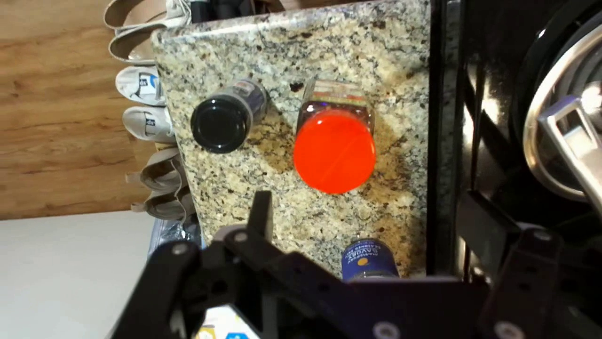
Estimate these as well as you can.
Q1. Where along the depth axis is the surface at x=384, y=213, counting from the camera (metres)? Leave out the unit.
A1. 0.412

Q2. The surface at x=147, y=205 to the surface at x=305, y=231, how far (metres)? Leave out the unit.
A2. 0.478

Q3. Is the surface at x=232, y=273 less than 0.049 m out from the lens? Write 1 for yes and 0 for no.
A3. 0

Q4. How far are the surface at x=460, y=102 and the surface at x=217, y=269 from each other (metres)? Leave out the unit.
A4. 0.269

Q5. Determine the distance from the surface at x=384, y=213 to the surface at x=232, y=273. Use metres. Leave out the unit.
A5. 0.324

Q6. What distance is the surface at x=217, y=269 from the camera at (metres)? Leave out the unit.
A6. 0.110

